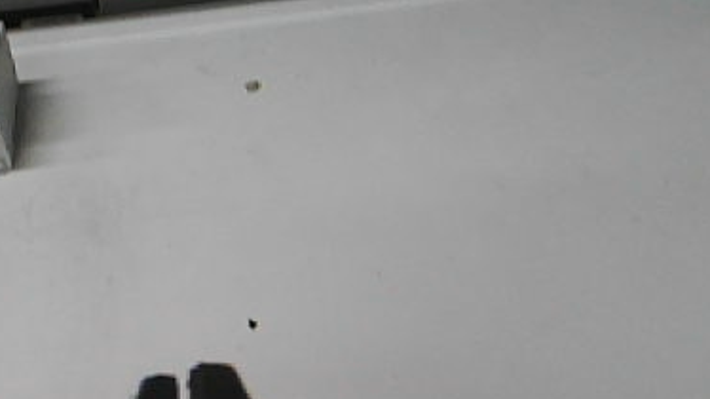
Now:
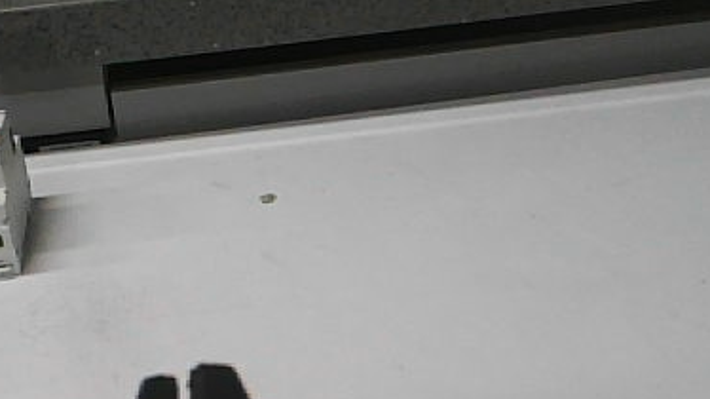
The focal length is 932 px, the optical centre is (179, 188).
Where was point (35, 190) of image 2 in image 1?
[21, 75]
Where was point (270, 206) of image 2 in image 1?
[255, 94]
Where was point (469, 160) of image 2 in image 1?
[454, 42]
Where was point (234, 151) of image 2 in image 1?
[219, 28]
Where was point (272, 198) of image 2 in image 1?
[257, 86]
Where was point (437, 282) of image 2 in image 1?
[415, 181]
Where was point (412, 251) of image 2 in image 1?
[393, 147]
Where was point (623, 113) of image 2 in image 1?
out of view
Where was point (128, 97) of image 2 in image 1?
out of view
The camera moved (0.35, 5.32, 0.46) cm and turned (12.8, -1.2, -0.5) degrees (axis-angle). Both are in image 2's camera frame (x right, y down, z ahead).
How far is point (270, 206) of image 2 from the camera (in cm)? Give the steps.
Match in image 1: (255, 94)
Lens distortion: small
With the camera's turn undone = (255, 94) rotated by (-12.8, 1.2, 0.5) degrees = (275, 304)
Disparity in y = 304 − 206 = 98 px
Pixels from centre = 304 − 188 = 116 px
Depth = (focal length × move down − pixels from centre × move ahead) / disparity = (932 × 5.32 − 116 × 0.46) / 98 = (4958.24 − 53.36) / 98 = 4904.88 / 98 = 50.0 cm
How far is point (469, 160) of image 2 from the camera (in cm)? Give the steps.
Match in image 1: (454, 42)
Lens distortion: small
With the camera's turn undone = (454, 42) rotated by (-12.8, 1.2, 0.5) degrees = (473, 254)
Disparity in y = 254 − 160 = 94 px
Pixels from centre = 254 − 188 = 66 px
Depth = (focal length × move down − pixels from centre × move ahead) / disparity = (932 × 5.32 − 66 × 0.46) / 94 = (4958.24 − 30.36) / 94 = 4927.88 / 94 = 52.4 cm
